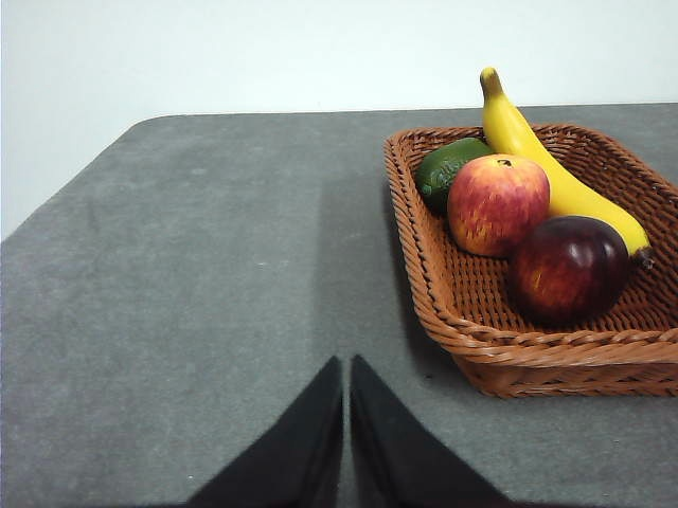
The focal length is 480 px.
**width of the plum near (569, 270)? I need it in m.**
Around 0.068 meters across.

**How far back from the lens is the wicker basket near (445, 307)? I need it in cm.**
About 22.9 centimeters.

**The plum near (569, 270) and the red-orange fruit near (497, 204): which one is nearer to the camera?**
It's the plum.

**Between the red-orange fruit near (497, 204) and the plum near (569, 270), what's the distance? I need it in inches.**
The distance is about 2.9 inches.

